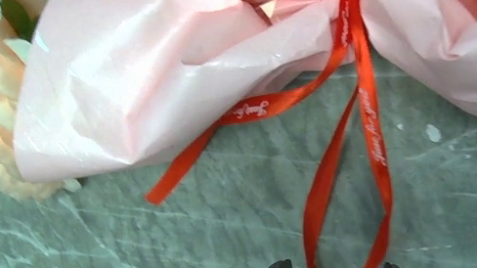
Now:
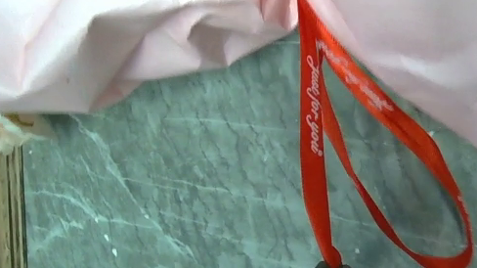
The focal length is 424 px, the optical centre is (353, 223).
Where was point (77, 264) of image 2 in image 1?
out of view
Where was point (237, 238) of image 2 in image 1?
[196, 260]
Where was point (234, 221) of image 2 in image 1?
[193, 244]
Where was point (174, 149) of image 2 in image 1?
[131, 178]
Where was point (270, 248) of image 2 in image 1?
[230, 267]
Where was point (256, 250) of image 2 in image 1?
out of view
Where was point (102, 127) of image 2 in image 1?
hidden
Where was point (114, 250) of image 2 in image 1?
out of view
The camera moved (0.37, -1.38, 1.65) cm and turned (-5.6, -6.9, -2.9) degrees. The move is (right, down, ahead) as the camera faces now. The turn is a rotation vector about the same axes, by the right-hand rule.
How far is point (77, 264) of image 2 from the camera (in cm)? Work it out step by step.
Match in image 1: out of view, so can't triangulate
Depth by eye ~ 26.7 cm
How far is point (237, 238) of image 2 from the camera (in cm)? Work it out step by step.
Match in image 1: (196, 260)
Lens distortion: small
Without the rotation = (196, 260) rotated by (5.6, 6.9, 2.9) degrees = (252, 211)
Parallax in y = 211 - 238 = -27 px
Pixels from centre = 211 - 223 = -12 px
Depth = (focal length * move down - pixels from centre * move ahead) / parallax = (424 * (-1.38) - (-12) * 1.65) / (-27) = (-585.12 - (-19.8)) / (-27) = -565.32 / (-27) = 20.9 cm
